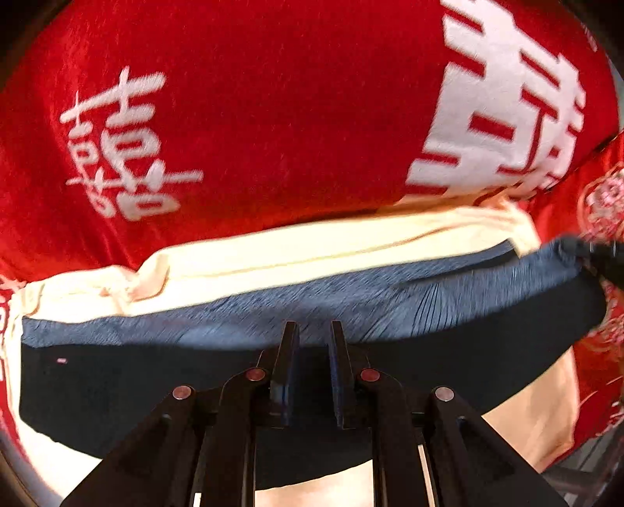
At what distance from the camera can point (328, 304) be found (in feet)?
0.725

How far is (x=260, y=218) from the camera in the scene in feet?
0.775

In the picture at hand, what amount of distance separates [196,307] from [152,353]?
0.072m

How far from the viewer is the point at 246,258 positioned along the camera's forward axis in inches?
9.58

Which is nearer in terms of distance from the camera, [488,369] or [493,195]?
[488,369]

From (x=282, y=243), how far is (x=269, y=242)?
0.014m

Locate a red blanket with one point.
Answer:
(273,98)

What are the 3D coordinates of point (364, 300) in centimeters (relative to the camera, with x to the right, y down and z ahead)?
(5.0, 3.3, 22.2)

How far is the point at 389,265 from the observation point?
240 mm

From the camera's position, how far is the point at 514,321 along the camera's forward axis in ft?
0.668

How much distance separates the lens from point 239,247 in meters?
0.246

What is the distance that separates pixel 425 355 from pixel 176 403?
203 mm

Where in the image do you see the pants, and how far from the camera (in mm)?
[351, 300], 222 mm

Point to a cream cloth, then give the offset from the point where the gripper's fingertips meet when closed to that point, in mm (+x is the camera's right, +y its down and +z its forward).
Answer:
(312, 246), offset (1, -55, 118)

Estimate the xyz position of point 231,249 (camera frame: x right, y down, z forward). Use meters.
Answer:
(-0.086, -0.017, 0.246)

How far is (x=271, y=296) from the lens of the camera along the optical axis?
8.91 inches

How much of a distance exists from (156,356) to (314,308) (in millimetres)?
173

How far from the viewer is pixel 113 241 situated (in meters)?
0.210
